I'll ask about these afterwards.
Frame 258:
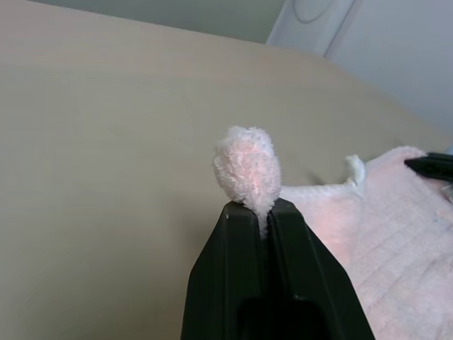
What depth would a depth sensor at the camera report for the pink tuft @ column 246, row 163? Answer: About 8.8 centimeters
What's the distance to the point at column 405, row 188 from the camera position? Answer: About 31.4 centimeters
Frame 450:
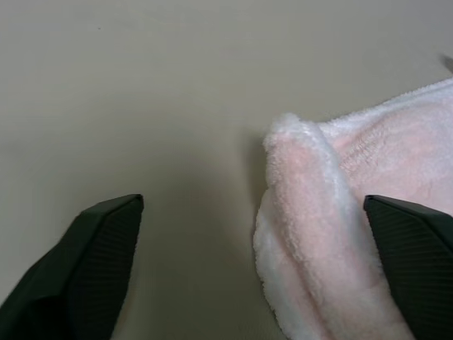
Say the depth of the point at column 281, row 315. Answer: About 10.1 centimeters
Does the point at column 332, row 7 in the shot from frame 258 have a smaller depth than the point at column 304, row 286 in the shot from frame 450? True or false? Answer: False
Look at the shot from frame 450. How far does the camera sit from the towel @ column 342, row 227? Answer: About 9.6 centimeters
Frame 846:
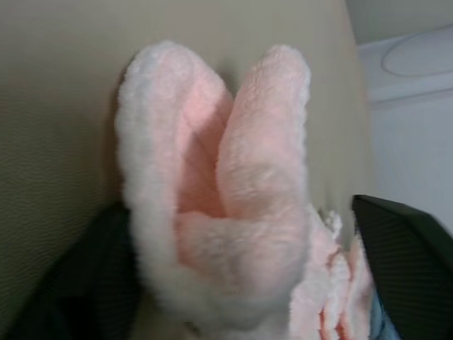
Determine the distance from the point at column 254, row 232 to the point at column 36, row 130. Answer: About 5.2 centimeters
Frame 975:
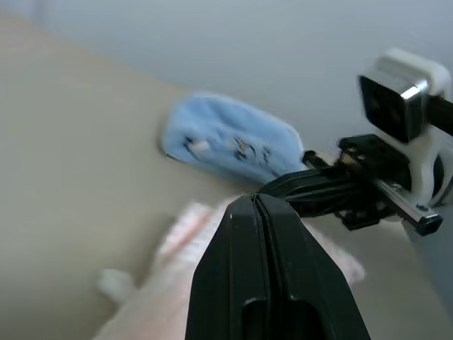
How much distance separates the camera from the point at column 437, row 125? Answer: About 18.8 centimeters
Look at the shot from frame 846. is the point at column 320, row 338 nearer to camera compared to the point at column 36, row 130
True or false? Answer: False
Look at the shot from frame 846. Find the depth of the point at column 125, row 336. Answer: About 6.5 centimeters
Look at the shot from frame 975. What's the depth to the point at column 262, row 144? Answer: About 37.4 centimeters
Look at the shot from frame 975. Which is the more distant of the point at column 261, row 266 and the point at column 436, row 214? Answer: The point at column 436, row 214
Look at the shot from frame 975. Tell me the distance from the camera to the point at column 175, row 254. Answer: About 22.2 centimeters
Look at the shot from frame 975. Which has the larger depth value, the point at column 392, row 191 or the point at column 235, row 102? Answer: The point at column 235, row 102
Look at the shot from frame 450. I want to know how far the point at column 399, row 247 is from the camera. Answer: About 8.0 centimeters
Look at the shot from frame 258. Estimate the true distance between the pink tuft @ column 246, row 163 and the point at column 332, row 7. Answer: About 95.5 centimeters
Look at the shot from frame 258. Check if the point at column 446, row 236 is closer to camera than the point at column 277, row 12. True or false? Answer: True
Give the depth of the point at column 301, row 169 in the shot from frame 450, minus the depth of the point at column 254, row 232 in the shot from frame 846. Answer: 4.0 centimeters
